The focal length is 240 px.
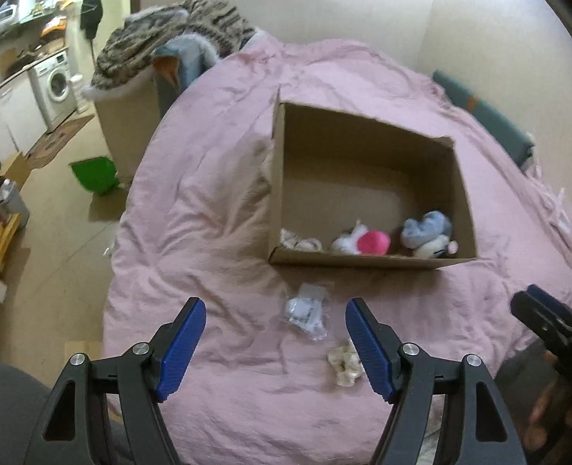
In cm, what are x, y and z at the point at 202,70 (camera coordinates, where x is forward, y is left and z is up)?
(56.7, 24.6, 49.2)

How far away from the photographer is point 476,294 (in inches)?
11.77

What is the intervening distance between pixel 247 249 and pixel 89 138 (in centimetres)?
195.9

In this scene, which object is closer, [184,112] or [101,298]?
[184,112]

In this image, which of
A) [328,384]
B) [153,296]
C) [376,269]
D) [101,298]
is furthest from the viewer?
[101,298]

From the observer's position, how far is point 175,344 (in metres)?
0.07

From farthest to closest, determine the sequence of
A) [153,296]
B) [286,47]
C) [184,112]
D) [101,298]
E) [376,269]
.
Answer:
[286,47] → [101,298] → [184,112] → [376,269] → [153,296]

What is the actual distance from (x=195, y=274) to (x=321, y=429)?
220mm

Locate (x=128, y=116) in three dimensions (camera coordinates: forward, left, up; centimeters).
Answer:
(61.9, 53.4, 40.5)

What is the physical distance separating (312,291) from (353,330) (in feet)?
0.55

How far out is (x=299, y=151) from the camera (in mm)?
360

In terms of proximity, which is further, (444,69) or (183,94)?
(444,69)

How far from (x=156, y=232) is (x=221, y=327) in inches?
6.82

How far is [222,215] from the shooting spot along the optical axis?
33.8 cm

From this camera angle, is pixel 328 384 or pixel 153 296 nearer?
pixel 328 384

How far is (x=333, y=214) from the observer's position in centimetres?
34.2

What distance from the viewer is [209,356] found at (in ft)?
0.72

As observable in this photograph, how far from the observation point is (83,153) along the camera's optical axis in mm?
1177

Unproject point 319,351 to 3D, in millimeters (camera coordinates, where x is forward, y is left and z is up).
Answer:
(237, -38, -130)

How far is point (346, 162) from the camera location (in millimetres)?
375

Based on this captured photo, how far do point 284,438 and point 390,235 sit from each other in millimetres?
306

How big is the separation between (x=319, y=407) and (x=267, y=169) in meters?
0.34

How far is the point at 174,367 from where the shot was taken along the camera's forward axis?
0.07 m
